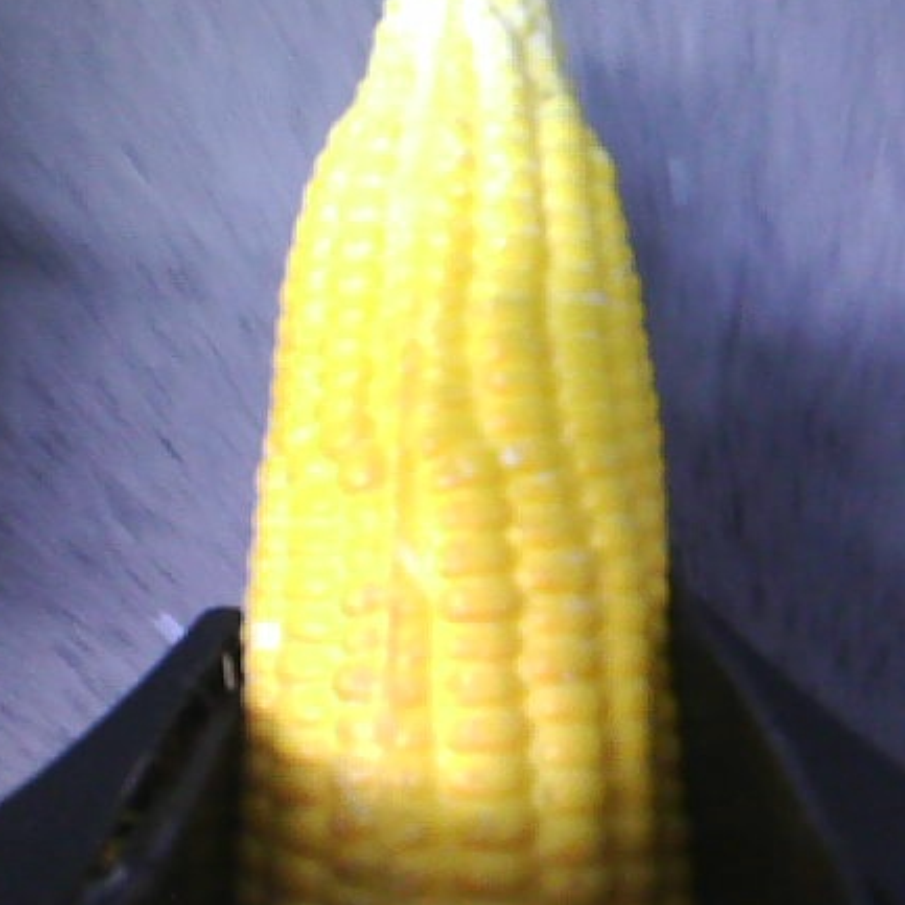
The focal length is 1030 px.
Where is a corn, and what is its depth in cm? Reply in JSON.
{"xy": [460, 694], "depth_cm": 8.3}
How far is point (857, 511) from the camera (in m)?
0.173
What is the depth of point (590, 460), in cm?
9.5
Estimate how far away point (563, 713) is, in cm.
8.5
